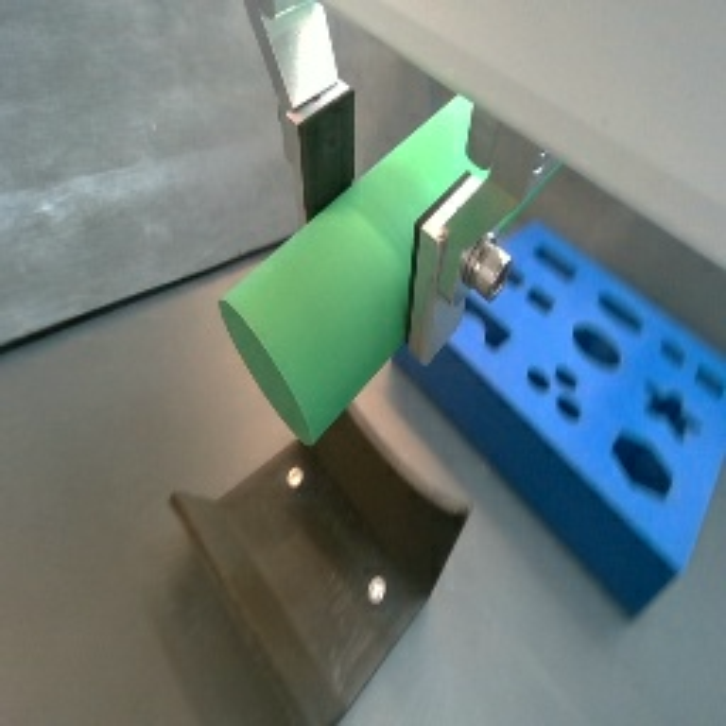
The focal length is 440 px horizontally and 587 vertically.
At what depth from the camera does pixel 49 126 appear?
0.341 meters

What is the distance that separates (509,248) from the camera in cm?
45.2

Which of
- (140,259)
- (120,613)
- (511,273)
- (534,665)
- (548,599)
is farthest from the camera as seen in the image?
(511,273)

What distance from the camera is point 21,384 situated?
1.009 feet

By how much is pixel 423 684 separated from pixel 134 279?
317 millimetres

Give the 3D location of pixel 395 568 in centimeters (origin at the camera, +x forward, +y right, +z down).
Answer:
(27.6, 2.6, 9.7)

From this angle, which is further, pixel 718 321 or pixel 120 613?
pixel 718 321

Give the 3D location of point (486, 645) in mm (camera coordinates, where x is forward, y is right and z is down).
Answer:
(267, 80, 129)

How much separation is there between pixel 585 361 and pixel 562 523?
11.0 cm

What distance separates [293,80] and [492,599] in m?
0.259

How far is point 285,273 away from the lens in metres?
0.126

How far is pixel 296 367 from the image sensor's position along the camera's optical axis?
11.8 cm

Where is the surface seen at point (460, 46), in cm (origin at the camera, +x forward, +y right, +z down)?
(7.6, 1.8, -4.1)

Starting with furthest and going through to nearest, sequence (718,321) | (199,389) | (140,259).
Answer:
(718,321), (140,259), (199,389)

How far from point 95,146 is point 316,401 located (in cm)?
34.2

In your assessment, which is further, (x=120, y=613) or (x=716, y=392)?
(x=716, y=392)

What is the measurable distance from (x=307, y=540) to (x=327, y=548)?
0.013 meters

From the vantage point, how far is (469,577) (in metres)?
0.291

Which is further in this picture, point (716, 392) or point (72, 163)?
point (716, 392)

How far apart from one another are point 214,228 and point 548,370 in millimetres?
310

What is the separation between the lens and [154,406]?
31.9cm

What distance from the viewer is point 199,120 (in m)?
0.416

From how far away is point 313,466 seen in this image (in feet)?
1.008
